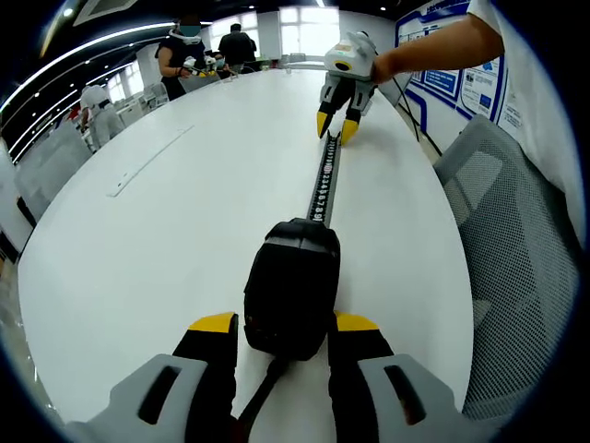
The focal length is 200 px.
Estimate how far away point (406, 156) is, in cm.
30.8
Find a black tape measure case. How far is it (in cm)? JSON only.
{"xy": [293, 285], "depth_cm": 7.7}
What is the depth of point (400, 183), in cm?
25.5
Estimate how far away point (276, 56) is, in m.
3.647
